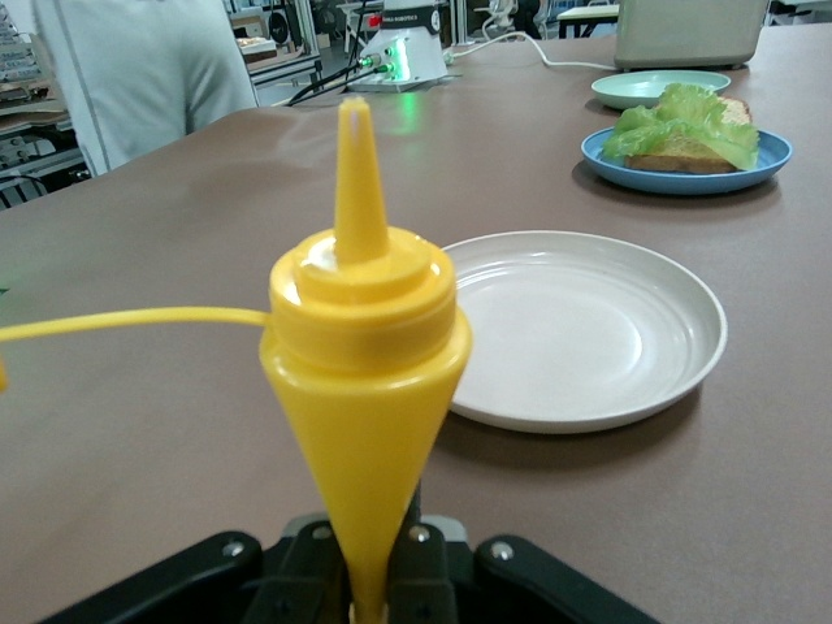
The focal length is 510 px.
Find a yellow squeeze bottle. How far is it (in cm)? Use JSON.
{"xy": [365, 345], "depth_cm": 8.3}
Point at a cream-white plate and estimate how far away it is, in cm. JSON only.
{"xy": [596, 330], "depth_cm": 30.7}
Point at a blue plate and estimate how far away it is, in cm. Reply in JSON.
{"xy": [775, 150], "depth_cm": 49.9}
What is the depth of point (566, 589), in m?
0.097
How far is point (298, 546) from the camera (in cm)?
11.3
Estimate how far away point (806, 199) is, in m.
0.436
